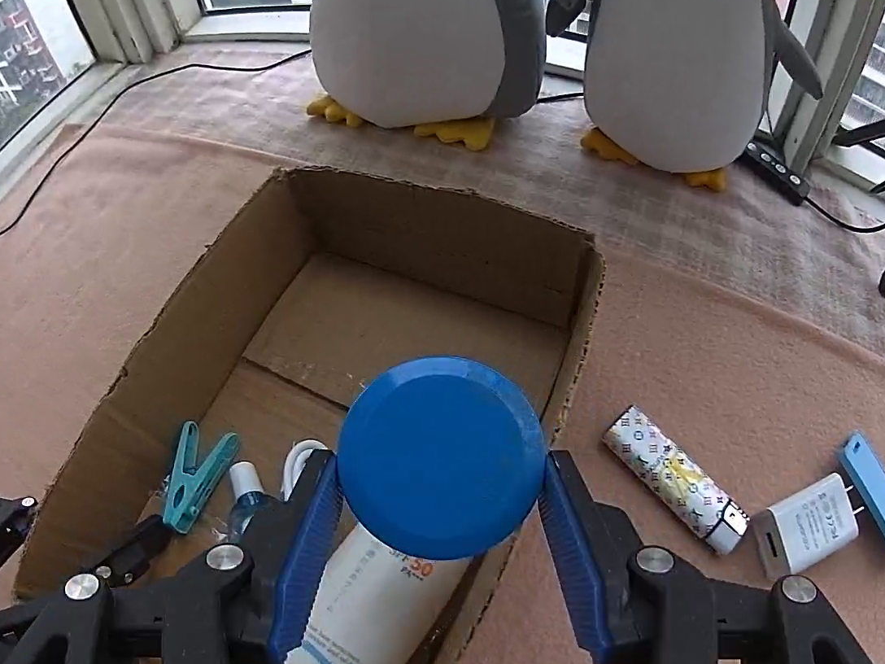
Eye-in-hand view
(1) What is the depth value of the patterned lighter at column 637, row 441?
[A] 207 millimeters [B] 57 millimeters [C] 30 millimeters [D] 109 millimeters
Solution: A
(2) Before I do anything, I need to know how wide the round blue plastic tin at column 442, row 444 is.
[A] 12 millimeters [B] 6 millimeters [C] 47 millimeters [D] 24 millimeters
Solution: C
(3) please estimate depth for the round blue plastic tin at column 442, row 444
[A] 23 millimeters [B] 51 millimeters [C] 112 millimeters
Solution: C
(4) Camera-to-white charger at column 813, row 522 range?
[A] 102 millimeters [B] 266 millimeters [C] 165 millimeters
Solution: C
